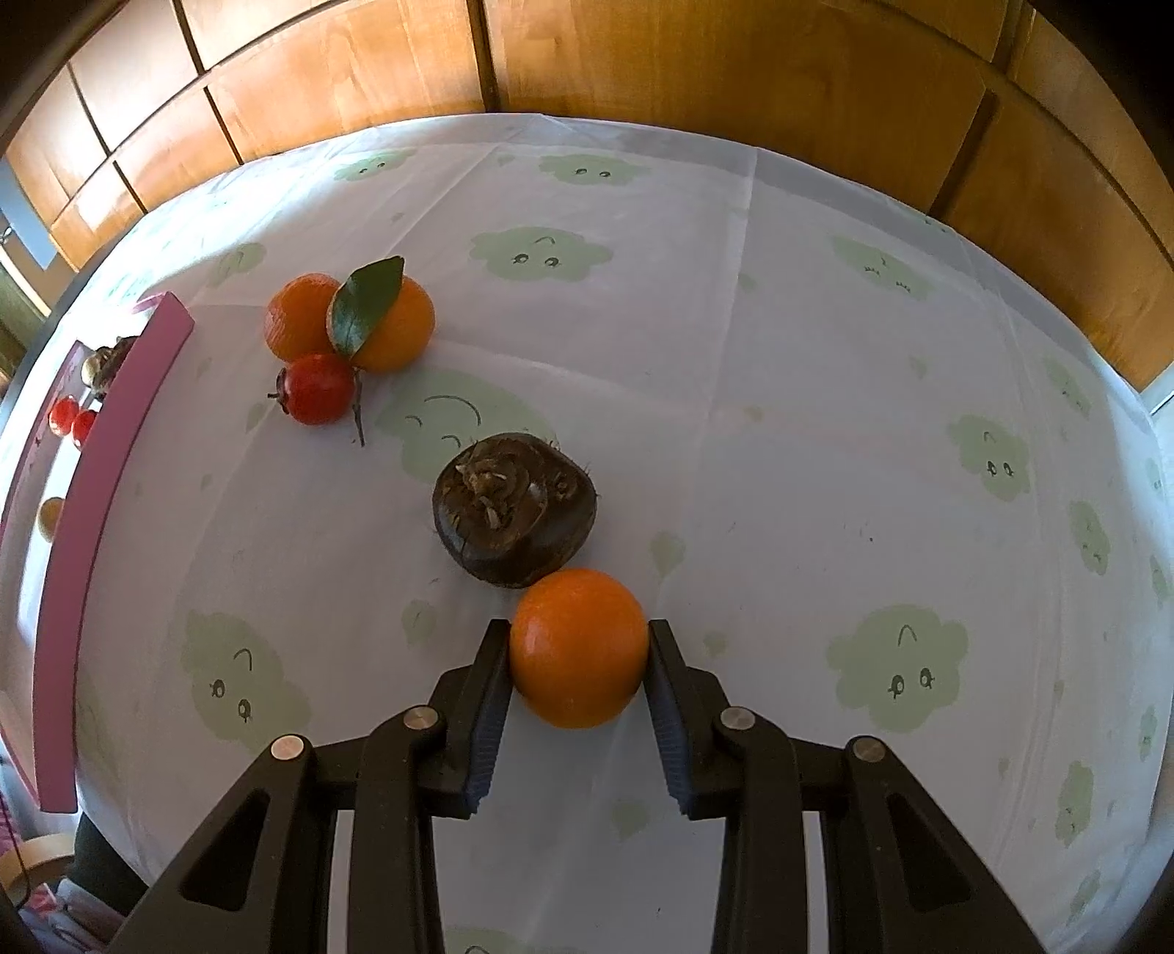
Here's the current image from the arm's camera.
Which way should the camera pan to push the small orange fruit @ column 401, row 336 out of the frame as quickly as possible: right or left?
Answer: Right
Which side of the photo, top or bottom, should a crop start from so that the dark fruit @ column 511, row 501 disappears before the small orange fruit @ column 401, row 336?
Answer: Bottom
